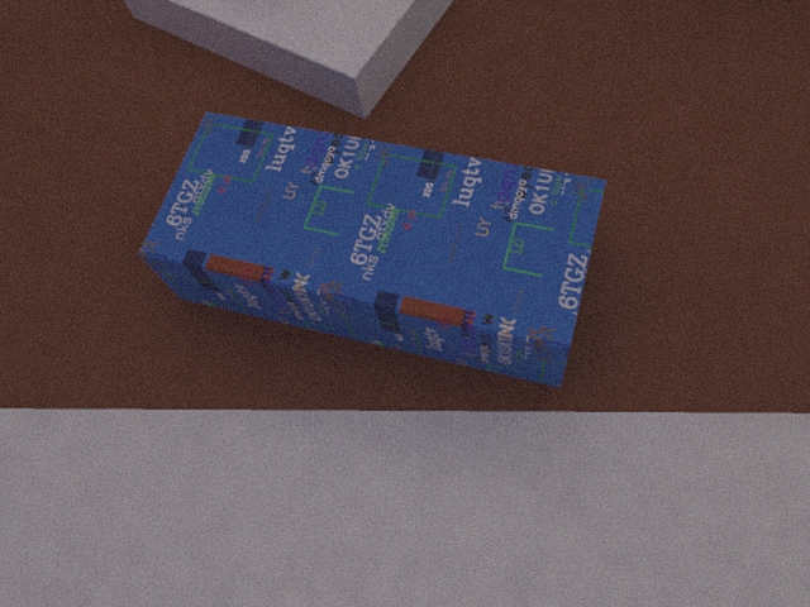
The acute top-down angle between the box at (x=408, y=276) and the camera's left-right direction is 16°.
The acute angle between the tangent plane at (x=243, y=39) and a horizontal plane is 90°.
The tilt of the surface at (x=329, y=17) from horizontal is 0°.
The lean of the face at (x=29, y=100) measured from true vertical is 90°.
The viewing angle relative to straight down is 25°.
